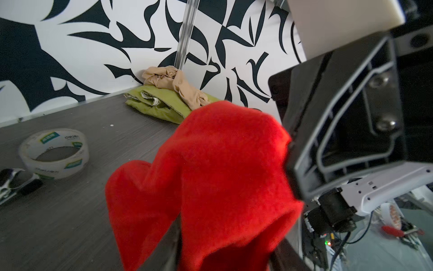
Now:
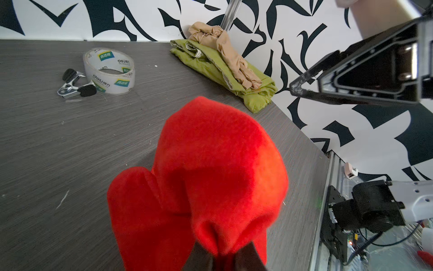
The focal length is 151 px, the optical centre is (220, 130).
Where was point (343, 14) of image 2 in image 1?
[279, 43]
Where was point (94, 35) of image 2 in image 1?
[32, 109]
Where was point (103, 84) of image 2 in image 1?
[50, 172]
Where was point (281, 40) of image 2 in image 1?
[233, 69]
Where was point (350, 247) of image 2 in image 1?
[329, 250]
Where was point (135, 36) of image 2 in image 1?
[83, 96]
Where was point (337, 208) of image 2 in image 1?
[311, 216]
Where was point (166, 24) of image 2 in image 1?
[116, 76]
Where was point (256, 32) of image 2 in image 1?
[210, 63]
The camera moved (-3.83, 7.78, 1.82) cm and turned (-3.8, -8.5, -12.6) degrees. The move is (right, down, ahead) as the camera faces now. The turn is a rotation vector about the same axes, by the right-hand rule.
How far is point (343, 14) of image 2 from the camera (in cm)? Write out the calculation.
Match in image 1: (279, 43)
Lens distortion: small, but non-square pixels can throw off triangulation
Depth by eye ~ 52.0 cm
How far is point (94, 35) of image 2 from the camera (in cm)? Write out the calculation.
Match in image 1: (32, 109)
Lens distortion: small, but non-square pixels can throw off triangulation
Depth by eye ~ 42.7 cm
